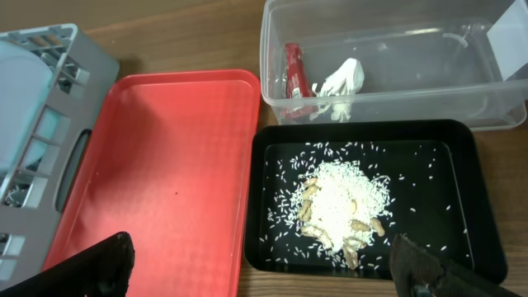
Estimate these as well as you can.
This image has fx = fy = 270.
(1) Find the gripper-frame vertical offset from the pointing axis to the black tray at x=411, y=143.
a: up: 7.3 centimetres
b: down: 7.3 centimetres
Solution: b
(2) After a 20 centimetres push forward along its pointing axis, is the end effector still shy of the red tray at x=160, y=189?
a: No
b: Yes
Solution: b
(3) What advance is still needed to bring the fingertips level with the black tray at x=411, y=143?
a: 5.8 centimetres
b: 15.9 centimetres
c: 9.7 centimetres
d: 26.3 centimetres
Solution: d
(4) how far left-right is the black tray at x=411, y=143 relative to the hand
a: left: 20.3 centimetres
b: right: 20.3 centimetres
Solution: b
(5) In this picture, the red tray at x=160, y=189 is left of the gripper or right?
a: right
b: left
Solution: b
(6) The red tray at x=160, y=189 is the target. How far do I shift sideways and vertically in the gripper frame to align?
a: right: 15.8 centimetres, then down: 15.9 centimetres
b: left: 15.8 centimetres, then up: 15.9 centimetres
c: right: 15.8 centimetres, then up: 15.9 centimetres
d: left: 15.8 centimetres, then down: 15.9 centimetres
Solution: d
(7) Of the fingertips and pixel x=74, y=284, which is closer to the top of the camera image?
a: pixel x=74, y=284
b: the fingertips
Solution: b
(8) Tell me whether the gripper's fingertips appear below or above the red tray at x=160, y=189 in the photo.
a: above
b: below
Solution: b
